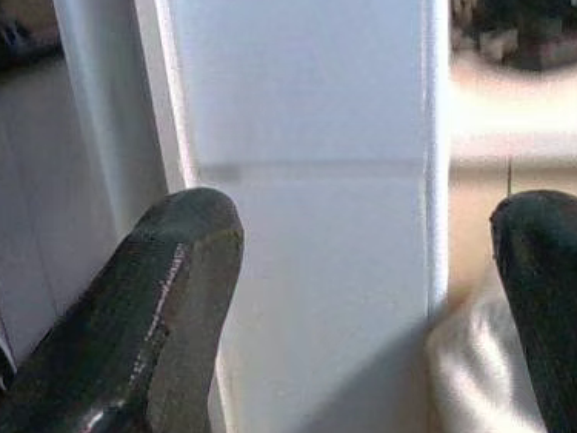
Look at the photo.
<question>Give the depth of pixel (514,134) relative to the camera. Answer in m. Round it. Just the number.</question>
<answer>0.50</answer>
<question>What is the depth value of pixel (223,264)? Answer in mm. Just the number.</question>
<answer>94</answer>
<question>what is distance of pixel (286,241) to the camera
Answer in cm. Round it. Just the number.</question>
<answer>31</answer>
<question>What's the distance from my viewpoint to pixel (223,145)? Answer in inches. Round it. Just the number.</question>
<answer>12</answer>
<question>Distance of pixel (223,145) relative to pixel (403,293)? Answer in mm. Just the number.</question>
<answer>116</answer>
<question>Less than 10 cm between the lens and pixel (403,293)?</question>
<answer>No</answer>
